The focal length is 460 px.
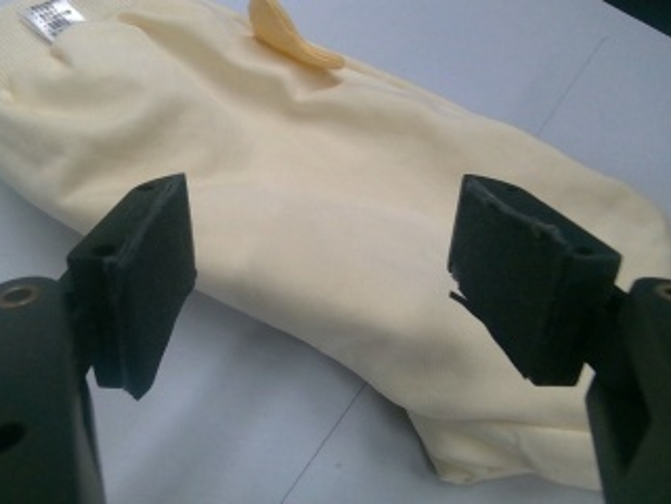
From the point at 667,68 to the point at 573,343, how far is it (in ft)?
1.323

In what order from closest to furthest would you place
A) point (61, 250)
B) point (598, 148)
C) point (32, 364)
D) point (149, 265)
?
point (32, 364), point (149, 265), point (61, 250), point (598, 148)

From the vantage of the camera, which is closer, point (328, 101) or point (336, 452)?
point (336, 452)

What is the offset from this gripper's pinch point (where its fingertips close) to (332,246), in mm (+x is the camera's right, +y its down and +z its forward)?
(4, 3, 57)

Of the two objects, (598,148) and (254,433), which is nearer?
(254,433)

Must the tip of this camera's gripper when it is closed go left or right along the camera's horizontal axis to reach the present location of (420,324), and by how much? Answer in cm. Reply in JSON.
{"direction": "right", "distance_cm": 3.3}

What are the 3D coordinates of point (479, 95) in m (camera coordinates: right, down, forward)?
(0.089, -0.098, 0.295)

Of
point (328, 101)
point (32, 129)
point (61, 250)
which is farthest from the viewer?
point (328, 101)

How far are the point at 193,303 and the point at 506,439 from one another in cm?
12.0

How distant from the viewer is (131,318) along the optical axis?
0.077 metres

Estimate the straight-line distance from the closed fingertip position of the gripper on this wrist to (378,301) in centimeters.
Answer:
5.6

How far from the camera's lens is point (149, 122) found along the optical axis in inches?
6.24

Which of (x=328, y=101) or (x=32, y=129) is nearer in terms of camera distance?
(x=32, y=129)

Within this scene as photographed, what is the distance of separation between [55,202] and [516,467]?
0.180 metres

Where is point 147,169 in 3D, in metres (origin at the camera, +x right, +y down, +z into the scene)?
(-0.068, -0.030, 0.159)

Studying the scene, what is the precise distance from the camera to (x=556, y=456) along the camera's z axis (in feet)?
0.496

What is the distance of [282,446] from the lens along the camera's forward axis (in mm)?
157

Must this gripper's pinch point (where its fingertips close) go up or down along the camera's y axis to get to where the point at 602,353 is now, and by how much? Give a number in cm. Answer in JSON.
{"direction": "down", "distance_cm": 2.2}

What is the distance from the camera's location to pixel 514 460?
0.525 feet

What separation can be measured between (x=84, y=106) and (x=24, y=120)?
20mm

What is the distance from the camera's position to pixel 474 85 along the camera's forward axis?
301 mm

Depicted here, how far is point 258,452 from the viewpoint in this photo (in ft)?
0.503

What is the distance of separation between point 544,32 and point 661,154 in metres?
0.124

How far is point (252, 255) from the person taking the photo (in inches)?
5.95

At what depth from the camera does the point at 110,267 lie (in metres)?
0.072

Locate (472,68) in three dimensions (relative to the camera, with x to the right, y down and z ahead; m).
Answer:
(0.090, -0.121, 0.310)
